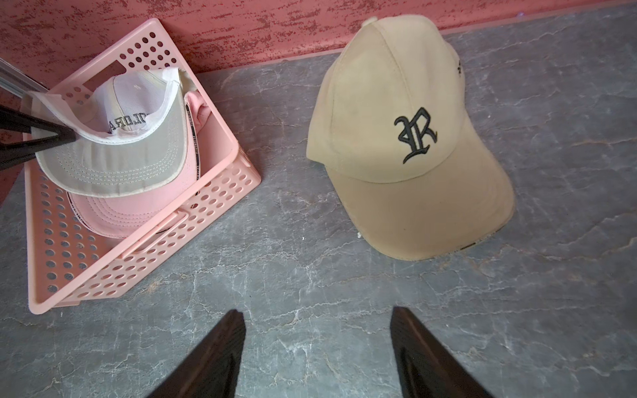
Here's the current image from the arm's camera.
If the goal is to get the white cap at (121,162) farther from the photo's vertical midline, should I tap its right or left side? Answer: Right
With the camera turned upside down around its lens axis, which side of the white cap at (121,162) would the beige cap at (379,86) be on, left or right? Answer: Left
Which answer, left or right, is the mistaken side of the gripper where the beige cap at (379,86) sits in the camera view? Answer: Left
